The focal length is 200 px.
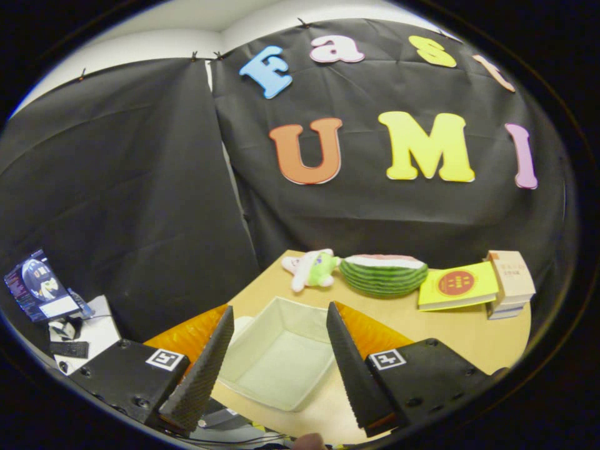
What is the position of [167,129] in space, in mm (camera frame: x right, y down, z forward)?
(-568, -493, 645)

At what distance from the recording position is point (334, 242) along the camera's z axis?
0.885 m

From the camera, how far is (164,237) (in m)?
0.779

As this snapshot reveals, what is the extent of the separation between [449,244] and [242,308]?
83.9cm

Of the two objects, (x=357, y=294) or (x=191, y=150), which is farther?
(x=191, y=150)

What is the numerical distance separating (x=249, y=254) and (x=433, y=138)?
112.8 cm

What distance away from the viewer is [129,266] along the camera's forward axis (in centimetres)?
68.0

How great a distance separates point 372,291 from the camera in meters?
0.571

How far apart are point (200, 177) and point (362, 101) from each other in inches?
31.20

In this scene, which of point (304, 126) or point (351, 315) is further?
point (304, 126)

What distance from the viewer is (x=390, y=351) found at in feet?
0.227

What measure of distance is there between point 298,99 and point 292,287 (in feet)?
2.809

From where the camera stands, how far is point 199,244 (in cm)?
90.9

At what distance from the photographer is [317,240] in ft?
3.008

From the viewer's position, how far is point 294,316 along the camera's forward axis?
44.1cm

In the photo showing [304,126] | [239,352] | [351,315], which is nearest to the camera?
[351,315]

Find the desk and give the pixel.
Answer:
(456,331)

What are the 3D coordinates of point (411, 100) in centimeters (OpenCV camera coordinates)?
(42.1, -51.3, 49.4)
